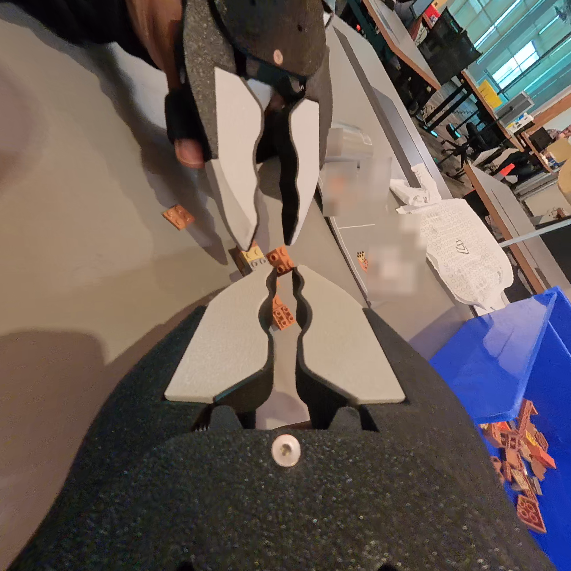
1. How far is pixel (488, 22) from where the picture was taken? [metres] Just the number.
4.722
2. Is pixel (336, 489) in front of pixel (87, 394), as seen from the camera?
Yes.
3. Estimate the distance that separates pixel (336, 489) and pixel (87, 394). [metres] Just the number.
0.131
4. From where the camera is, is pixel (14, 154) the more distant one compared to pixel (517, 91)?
No.
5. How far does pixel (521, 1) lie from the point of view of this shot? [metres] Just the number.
4.431
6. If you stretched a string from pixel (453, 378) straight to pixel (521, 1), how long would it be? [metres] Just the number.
8.011
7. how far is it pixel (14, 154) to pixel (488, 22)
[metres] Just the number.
8.030
